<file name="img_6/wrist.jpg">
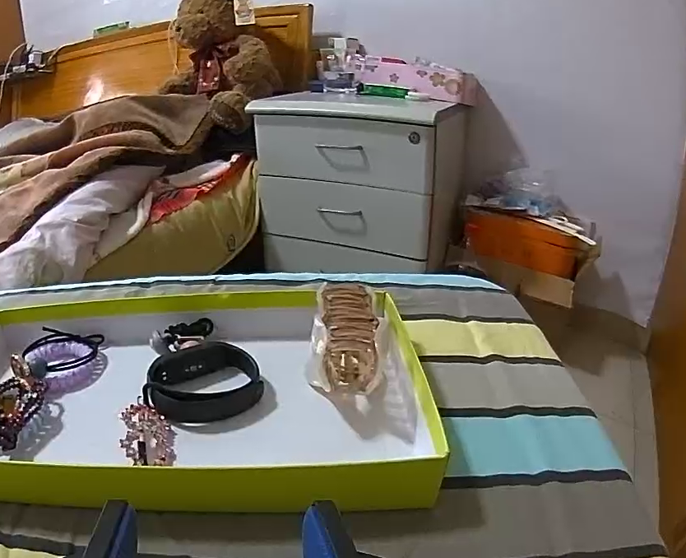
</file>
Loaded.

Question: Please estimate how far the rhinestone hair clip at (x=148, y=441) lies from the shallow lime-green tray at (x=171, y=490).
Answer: Roughly 0.046 meters

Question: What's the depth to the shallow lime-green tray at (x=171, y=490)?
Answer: Roughly 0.190 meters

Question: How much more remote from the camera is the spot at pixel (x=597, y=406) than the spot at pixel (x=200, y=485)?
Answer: Roughly 0.888 meters

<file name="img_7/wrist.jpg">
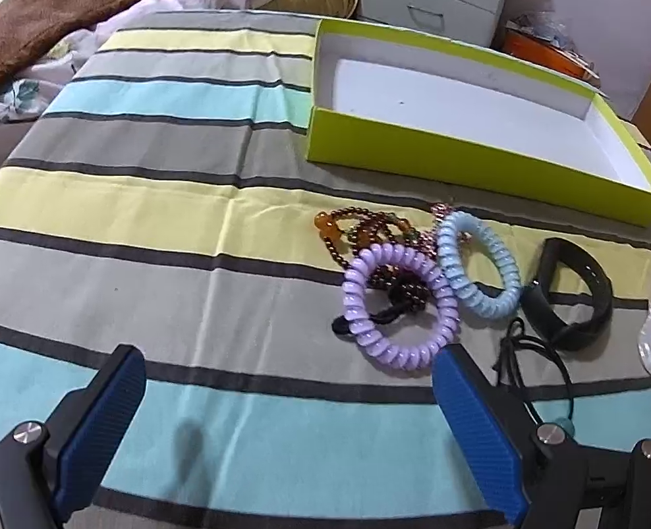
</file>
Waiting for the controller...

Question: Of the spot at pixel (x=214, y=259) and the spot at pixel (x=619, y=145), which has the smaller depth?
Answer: The spot at pixel (x=214, y=259)

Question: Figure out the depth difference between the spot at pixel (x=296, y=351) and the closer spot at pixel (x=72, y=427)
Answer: Roughly 0.085 meters

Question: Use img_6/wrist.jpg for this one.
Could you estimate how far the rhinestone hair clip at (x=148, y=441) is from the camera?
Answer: Roughly 0.227 meters

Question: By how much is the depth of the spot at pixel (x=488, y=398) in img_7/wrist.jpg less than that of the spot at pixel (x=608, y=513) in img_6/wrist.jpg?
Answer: 0.123 meters

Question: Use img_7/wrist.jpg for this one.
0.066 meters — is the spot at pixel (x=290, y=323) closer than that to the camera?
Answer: No

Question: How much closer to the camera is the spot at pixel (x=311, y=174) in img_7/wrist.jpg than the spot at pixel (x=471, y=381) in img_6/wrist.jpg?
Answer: 0.090 meters

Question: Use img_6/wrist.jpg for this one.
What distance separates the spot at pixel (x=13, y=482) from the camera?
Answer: Roughly 0.180 meters

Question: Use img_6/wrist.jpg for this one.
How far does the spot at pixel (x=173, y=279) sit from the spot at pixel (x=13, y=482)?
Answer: Roughly 0.247 meters

